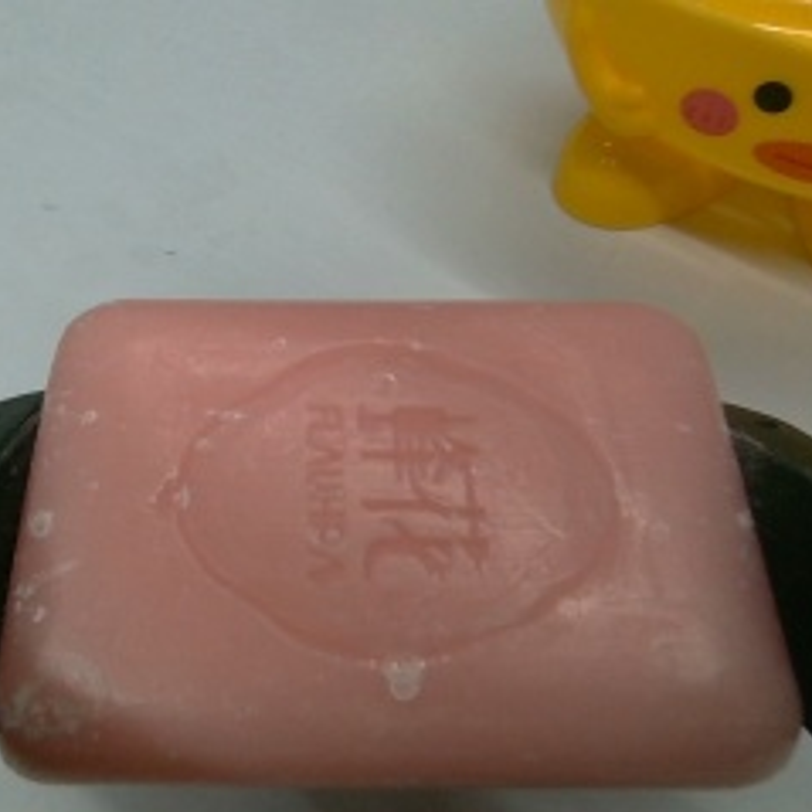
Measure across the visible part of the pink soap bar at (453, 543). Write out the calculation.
Actual span: about 7.2 cm
Opposite edges: (18, 543), (755, 543)
Span in the image = 755 - 18 = 737 px
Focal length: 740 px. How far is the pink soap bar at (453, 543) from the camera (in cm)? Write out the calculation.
Distance from the camera = focal length * actual span / span in the image = 740 * 7.2 / 737 = 7.2 cm
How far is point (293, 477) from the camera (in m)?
0.073
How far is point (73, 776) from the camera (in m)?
0.065
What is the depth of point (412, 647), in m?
0.065
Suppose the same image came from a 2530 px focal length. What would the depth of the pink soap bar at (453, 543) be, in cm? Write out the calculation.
Distance from the camera = focal length * actual span / span in the image = 2530 * 7.2 / 737 = 24.7 cm
